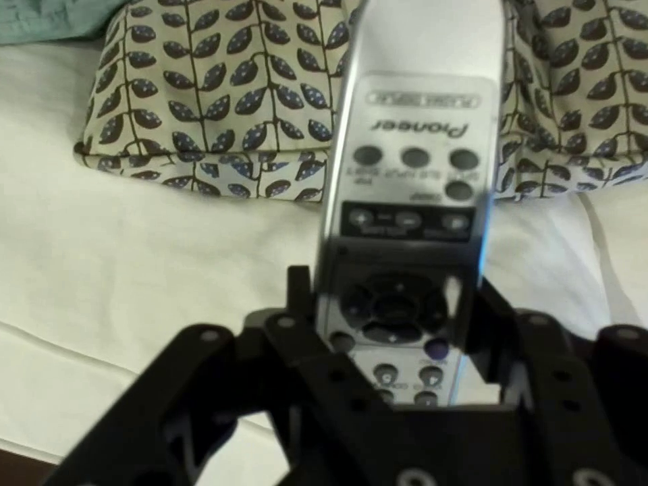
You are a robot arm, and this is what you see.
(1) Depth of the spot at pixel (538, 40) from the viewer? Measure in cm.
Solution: 33.0 centimeters
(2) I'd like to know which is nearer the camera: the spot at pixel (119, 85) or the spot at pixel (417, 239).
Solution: The spot at pixel (417, 239)
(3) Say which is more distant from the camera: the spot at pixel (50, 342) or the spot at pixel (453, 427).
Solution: The spot at pixel (50, 342)
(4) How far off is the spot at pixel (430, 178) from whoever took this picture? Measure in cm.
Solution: 13.6 centimeters
